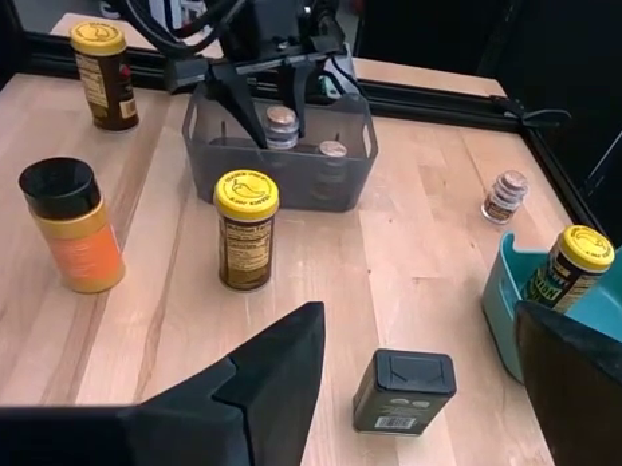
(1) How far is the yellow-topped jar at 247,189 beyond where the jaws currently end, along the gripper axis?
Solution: 0.24 m along the approach axis.
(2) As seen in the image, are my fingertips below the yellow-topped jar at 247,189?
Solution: Yes.
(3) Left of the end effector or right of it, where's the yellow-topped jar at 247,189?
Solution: Left!
